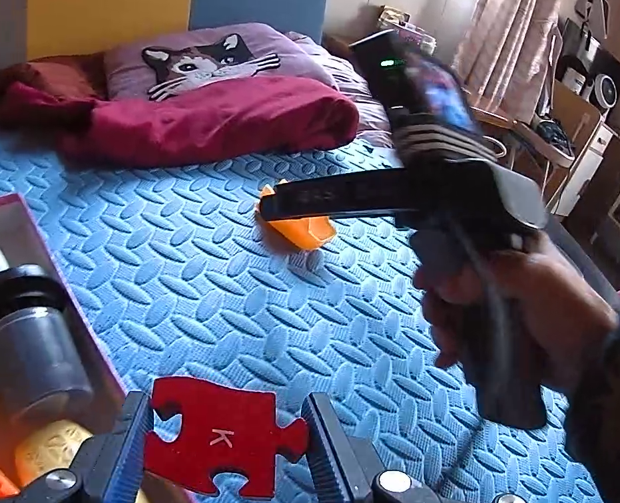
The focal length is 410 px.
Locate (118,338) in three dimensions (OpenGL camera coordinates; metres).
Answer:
(-0.107, -0.049, -0.210)

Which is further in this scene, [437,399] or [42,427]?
[437,399]

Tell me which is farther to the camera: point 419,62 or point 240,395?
point 419,62

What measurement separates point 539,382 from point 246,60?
0.731m

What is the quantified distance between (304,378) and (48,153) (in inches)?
12.34

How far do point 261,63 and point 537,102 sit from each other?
59.06 inches

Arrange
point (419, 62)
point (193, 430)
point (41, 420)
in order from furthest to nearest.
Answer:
point (419, 62) > point (41, 420) > point (193, 430)

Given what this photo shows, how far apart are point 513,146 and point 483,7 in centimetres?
65.6

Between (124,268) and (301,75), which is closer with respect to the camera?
(124,268)

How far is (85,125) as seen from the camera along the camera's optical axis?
1.091 ft

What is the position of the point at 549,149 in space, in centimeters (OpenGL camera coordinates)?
(110.1, 47.4, -158.1)

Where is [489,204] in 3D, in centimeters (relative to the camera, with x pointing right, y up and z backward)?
(7.7, 2.1, -16.3)

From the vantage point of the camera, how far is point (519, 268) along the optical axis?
167mm

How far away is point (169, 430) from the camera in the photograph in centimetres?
17.9

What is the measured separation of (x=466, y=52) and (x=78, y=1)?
146.7cm

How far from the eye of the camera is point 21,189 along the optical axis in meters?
0.278

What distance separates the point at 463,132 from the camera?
0.654ft

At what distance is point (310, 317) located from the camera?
274mm

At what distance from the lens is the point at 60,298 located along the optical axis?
0.561ft

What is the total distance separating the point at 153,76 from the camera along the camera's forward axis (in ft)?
2.243

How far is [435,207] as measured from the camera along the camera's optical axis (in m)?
0.182

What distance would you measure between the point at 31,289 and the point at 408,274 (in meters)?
0.289

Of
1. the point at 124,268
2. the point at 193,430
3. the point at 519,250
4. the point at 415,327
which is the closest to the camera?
the point at 193,430
